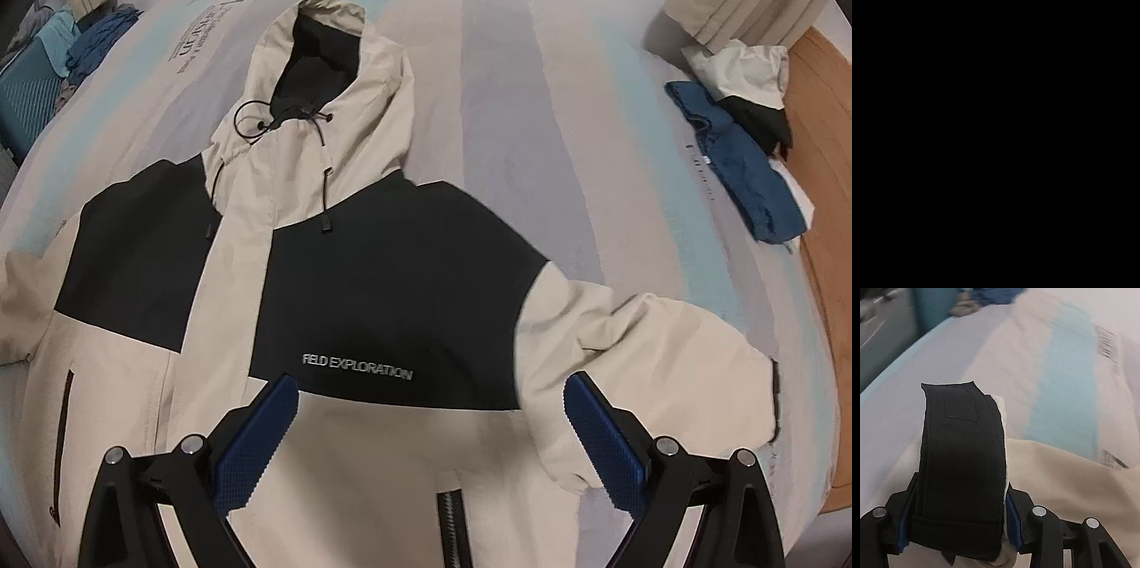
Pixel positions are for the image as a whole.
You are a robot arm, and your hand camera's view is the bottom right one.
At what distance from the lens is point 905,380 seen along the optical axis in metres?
0.343

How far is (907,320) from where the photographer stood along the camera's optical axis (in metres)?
0.440

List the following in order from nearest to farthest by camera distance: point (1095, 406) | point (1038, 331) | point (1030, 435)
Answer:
point (1030, 435) → point (1095, 406) → point (1038, 331)

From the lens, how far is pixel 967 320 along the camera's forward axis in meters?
0.512

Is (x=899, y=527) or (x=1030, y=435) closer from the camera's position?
(x=899, y=527)

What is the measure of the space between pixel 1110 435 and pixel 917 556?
1.341 feet

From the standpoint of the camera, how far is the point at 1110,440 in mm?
351

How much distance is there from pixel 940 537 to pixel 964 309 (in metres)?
0.670

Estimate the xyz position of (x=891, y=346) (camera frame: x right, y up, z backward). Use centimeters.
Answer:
(-29.8, 24.0, -43.7)

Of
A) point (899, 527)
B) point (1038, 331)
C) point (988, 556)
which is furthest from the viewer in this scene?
point (1038, 331)

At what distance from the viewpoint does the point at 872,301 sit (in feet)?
1.008

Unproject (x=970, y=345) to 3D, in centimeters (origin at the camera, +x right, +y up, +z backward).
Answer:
(-6.6, 20.5, -43.0)

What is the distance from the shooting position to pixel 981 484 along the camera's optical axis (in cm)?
9.2

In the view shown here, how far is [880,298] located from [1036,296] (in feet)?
1.940

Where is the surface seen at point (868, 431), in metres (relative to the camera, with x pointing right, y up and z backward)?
(-0.235, -0.005, -0.281)

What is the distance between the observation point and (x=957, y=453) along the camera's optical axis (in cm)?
9.2

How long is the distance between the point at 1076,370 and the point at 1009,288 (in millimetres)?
433

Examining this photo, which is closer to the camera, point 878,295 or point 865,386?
point 878,295

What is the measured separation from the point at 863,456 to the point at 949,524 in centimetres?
27.2

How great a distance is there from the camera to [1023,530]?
7.2 centimetres

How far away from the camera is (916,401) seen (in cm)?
31.8

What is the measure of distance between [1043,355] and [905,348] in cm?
40.5
